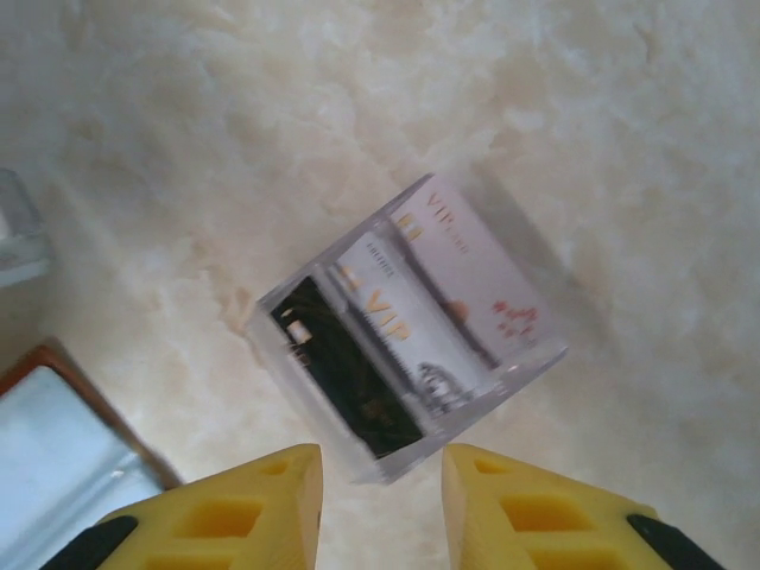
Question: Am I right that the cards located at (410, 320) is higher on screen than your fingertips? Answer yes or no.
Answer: Yes.

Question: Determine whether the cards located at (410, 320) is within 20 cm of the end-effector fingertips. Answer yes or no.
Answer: Yes.

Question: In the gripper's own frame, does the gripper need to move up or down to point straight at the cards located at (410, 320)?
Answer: Down.

